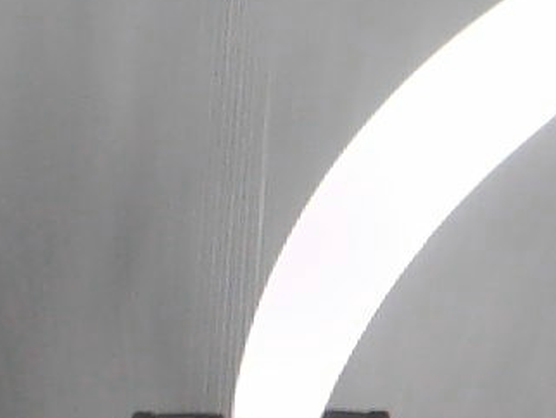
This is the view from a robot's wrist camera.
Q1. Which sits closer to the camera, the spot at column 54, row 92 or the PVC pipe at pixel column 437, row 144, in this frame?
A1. the PVC pipe at pixel column 437, row 144

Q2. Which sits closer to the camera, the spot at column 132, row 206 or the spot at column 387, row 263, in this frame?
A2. the spot at column 387, row 263

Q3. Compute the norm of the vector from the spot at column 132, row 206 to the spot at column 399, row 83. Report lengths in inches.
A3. 4.3 inches

